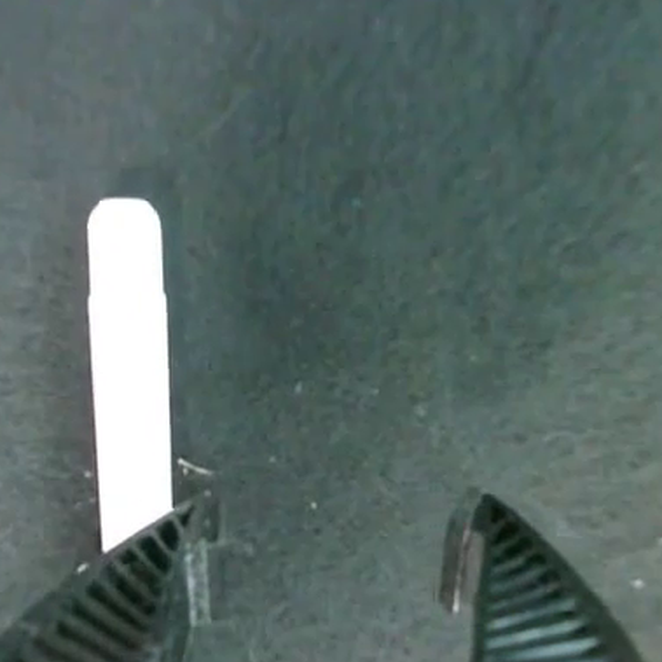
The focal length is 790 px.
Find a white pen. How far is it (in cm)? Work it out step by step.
Location: (126, 360)
Endpoints: (91, 374), (168, 370)
Size in the image = √((168 − 91)² + (374 − 370)²) = 77 px
Actual size ≈ 1.5 cm
Distance = focal length × actual size ÷ size in the image = 790 × 1.5 ÷ 77 = 15.4 cm
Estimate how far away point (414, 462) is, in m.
0.17
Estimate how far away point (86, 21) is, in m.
0.14
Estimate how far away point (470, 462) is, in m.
0.17
